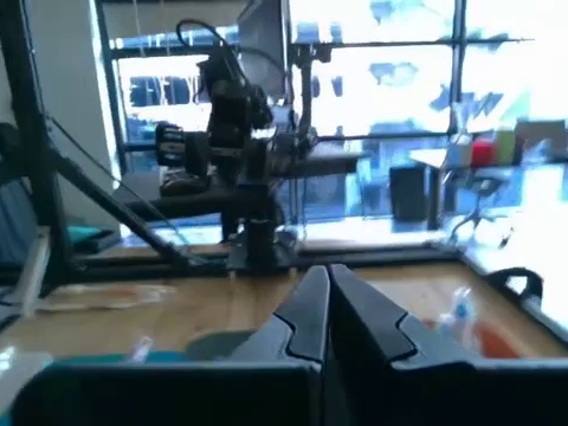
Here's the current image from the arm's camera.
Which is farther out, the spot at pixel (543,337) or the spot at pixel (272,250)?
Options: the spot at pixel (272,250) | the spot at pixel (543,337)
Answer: the spot at pixel (272,250)
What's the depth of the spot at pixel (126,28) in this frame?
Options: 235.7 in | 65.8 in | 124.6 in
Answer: 124.6 in
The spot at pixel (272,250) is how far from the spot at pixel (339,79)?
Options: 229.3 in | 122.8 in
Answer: 122.8 in
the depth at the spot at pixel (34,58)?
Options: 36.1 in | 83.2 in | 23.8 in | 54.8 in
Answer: 23.8 in
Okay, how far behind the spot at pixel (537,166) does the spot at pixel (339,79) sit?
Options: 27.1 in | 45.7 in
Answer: 45.7 in
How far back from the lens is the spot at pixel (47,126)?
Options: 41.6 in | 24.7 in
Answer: 24.7 in
